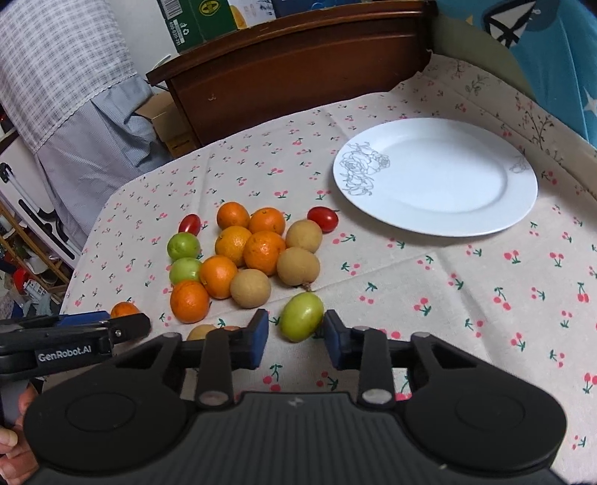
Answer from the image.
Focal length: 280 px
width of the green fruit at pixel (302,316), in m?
0.024
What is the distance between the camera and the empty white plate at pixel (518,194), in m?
0.177
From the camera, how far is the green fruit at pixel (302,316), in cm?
16.0
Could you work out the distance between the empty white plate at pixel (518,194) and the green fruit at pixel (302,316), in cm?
20.5
